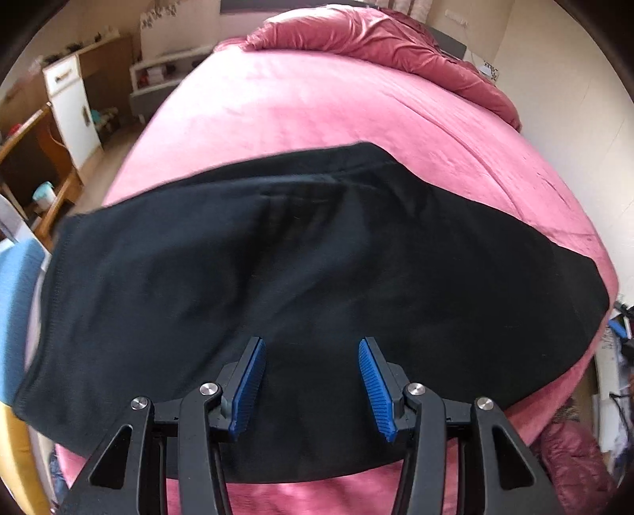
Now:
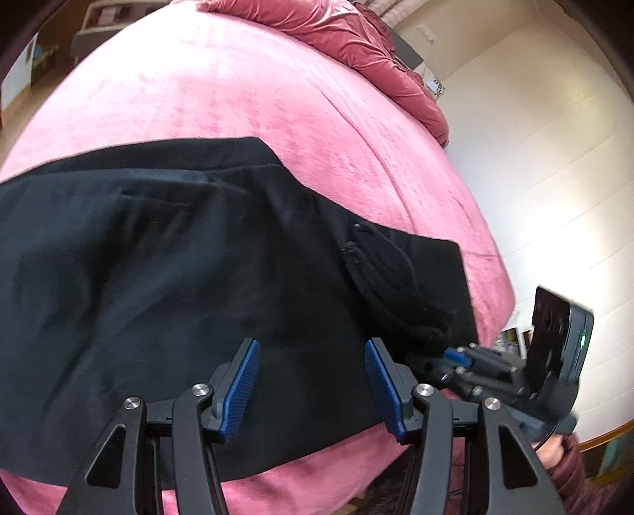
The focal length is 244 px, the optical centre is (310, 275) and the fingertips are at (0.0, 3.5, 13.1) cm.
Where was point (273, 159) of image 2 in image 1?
[389, 158]
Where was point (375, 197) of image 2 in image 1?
[478, 186]
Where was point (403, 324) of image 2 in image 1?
[533, 302]
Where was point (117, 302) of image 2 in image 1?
[266, 290]
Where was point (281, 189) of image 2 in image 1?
[402, 184]
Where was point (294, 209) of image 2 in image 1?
[416, 201]
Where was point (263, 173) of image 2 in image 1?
[384, 171]
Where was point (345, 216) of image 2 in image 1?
[463, 204]
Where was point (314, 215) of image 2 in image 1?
[435, 205]
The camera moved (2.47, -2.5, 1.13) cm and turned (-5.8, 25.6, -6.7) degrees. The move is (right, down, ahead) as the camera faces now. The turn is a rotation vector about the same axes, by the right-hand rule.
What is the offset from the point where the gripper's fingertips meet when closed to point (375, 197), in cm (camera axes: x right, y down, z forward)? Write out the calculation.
Match in image 1: (478, 186)
Lens distortion: too large to triangulate
Depth by eye ≈ 31.2 cm
Right of the camera ≈ 8.8 cm
Down from the camera ≈ -10.7 cm
Offset = (right, down, depth) − fingertips = (8.8, -10.7, 31.2) − (0.0, 3.5, 13.1) = (8.8, -14.2, 18.1) cm
Between the fingers? no
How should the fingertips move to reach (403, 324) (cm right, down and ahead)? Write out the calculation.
Match in image 1: (533, 302)
Lens distortion: too large to triangulate
Depth by eye ≈ 20.2 cm
Right of the camera ≈ 8.2 cm
Down from the camera ≈ 4.4 cm
Offset = (right, down, depth) − fingertips = (8.2, 4.4, 20.2) − (0.0, 3.5, 13.1) = (8.2, 0.9, 7.1) cm
Between the fingers? no
